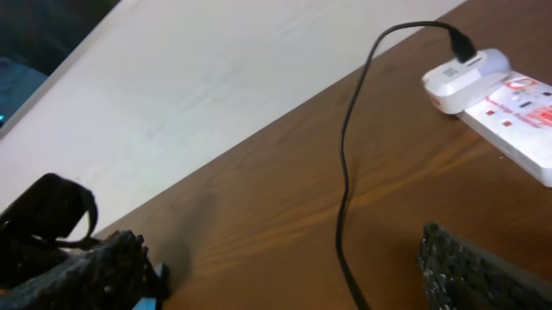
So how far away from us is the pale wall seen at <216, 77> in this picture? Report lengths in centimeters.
58.5 centimeters
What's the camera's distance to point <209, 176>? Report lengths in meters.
0.632 meters
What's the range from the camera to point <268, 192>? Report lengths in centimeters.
43.7 centimeters
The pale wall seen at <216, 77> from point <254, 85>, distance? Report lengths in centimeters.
8.1 centimeters
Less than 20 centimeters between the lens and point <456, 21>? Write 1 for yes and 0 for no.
0
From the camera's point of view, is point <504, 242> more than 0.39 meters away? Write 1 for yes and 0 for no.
0
